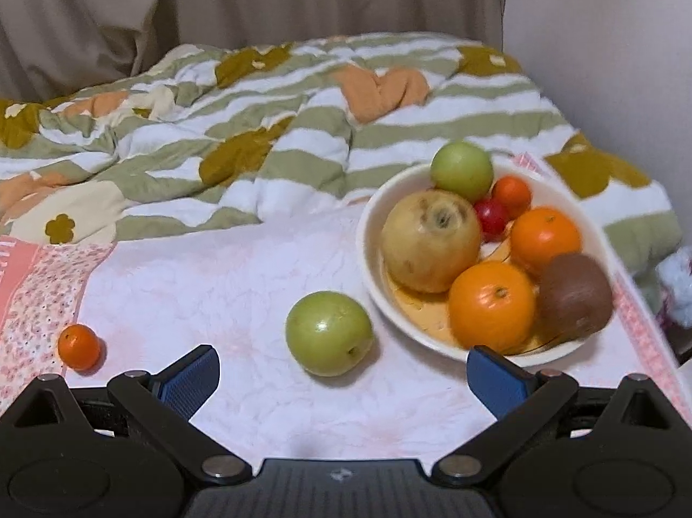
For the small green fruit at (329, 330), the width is 5.3 centimetres.
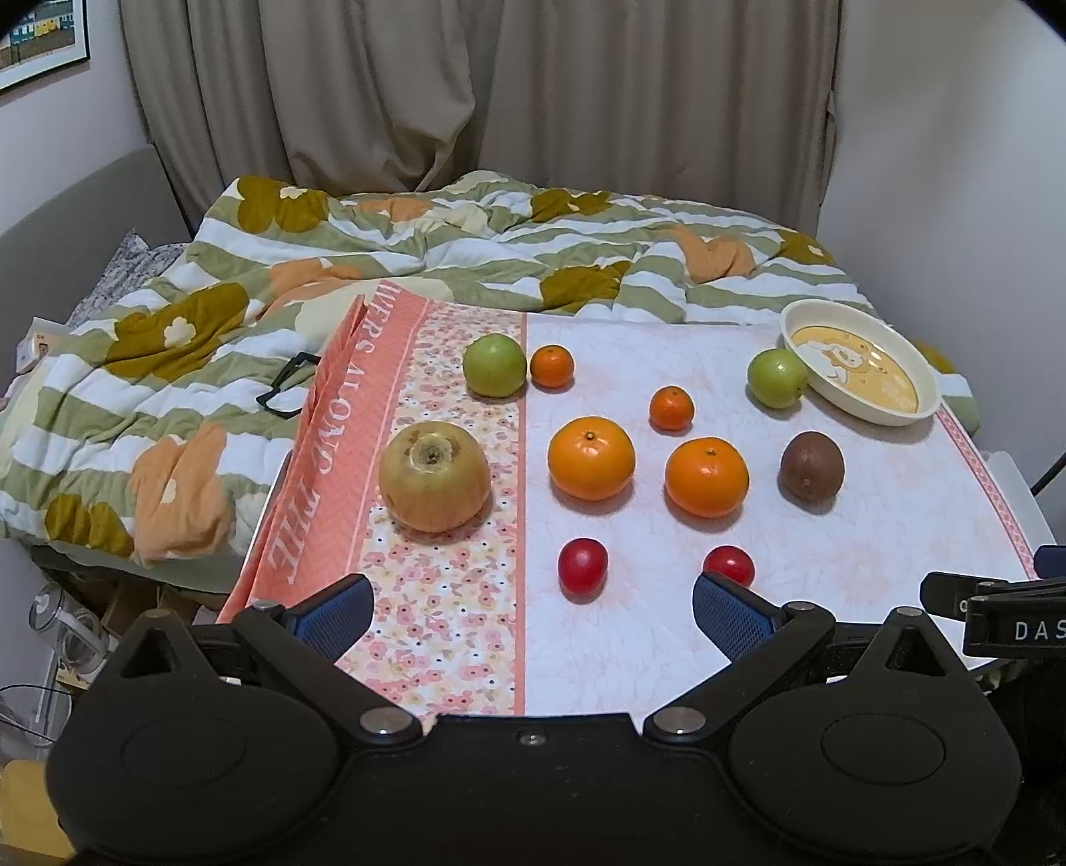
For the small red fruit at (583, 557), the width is 2.8 centimetres.
